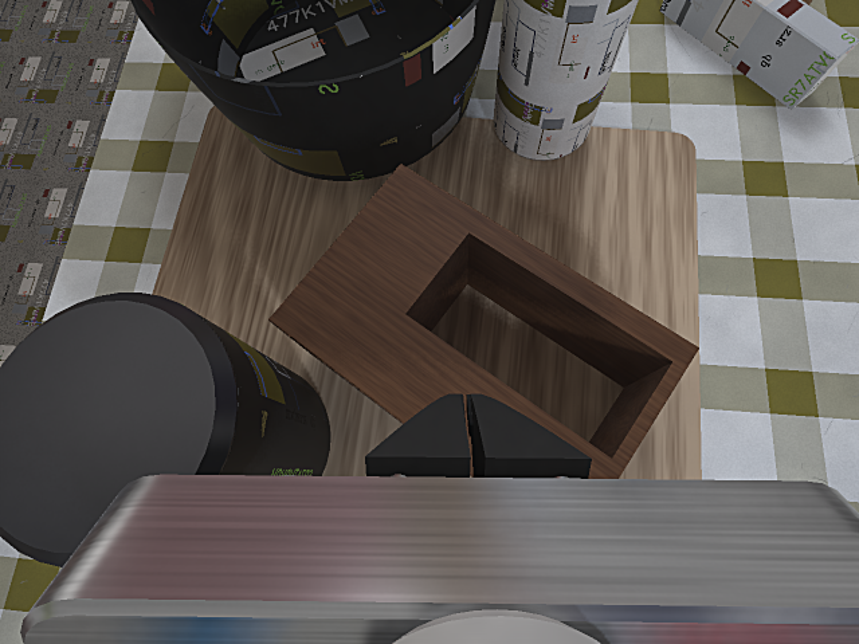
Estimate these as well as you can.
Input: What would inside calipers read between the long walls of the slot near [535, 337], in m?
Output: 0.042
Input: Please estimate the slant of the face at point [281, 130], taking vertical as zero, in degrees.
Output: 8
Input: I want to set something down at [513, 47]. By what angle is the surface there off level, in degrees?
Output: 90
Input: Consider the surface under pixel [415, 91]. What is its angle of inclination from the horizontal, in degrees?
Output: 83
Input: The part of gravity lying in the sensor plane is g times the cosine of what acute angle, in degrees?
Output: 73
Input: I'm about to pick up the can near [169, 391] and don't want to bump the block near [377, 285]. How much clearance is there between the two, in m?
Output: 0.011
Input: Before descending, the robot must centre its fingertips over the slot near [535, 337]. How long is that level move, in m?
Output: 0.038
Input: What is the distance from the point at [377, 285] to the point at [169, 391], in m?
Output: 0.086
